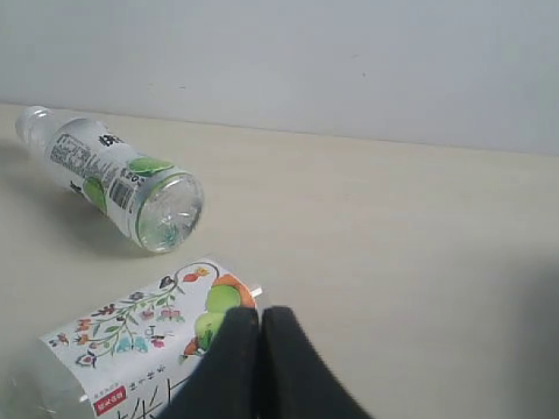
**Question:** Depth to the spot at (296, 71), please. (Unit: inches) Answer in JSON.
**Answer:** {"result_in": 25.2}

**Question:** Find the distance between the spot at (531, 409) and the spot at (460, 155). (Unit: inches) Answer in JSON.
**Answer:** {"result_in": 14.0}

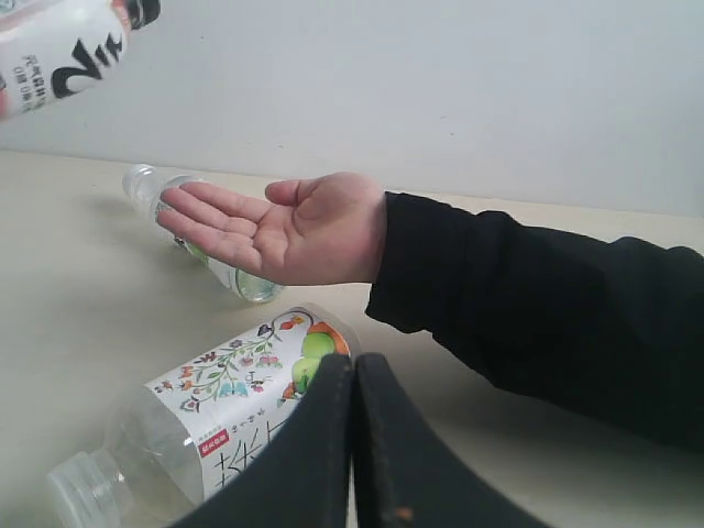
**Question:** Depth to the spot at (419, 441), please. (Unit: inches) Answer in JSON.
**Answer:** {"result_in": 3.2}

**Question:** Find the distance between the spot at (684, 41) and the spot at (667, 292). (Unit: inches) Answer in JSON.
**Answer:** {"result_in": 16.4}

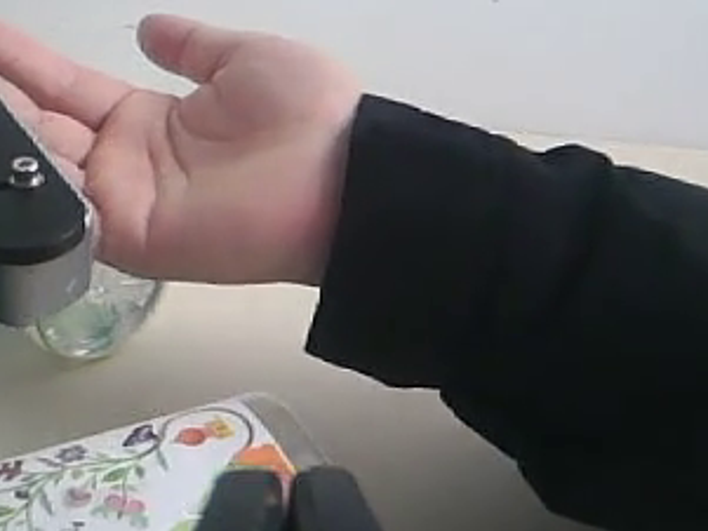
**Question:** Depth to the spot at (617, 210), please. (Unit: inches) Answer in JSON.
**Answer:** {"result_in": 12.0}

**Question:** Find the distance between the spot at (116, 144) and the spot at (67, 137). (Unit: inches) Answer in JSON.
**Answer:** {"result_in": 0.5}

